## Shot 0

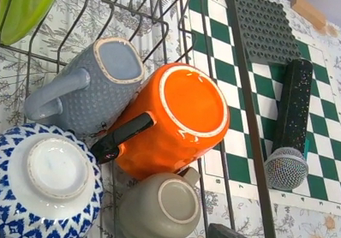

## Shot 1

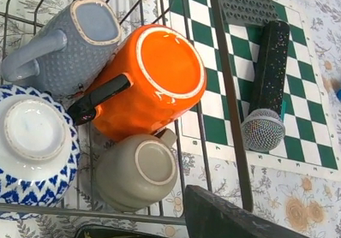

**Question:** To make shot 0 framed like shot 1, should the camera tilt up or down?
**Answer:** down

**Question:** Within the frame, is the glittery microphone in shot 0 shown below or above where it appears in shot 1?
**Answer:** below

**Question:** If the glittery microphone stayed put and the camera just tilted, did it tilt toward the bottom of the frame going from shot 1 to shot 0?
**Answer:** no

